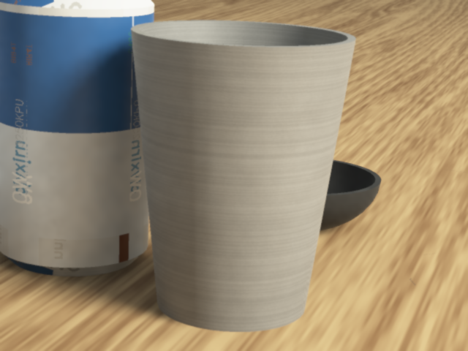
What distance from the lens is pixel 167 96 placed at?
1.269ft

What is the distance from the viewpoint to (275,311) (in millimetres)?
412

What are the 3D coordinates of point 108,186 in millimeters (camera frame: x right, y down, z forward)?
(-53, 5, 452)

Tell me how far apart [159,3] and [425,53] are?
62.9 centimetres

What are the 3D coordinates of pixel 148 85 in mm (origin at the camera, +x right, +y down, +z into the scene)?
(-32, -33, 395)

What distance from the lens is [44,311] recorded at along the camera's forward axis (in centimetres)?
42.1

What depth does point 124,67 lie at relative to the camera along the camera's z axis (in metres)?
0.444

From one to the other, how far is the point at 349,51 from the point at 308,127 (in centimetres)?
3.3

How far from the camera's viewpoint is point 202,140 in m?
0.385

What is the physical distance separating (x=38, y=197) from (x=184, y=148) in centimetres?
9.0

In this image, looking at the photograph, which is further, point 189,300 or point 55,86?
point 55,86

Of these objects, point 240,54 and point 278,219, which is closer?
point 240,54

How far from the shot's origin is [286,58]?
374mm

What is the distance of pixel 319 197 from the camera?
41.0 centimetres

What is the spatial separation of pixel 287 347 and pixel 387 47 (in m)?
0.967

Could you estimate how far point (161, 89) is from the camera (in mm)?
388

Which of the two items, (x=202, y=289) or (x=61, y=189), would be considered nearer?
(x=202, y=289)
